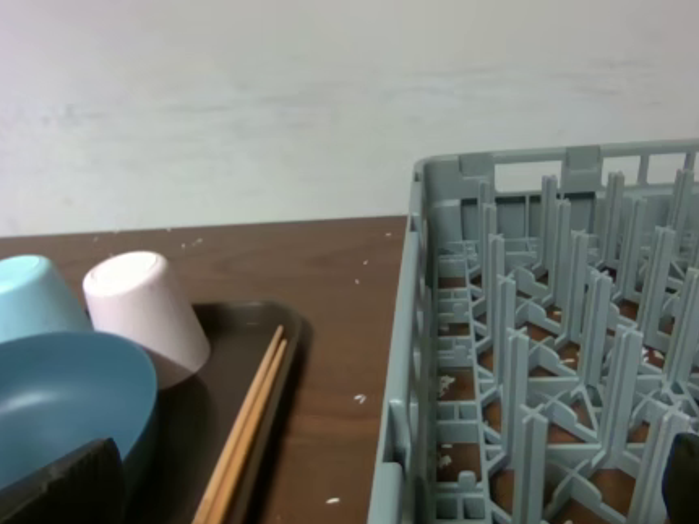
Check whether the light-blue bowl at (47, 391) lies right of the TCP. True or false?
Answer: False.
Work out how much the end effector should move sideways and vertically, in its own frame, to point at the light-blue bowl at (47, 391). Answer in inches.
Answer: Left: 9.6 in; down: 5.6 in.
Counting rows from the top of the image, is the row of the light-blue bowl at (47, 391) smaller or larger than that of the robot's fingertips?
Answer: Smaller.
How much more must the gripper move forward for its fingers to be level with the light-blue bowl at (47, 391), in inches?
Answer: ~8.9 in.
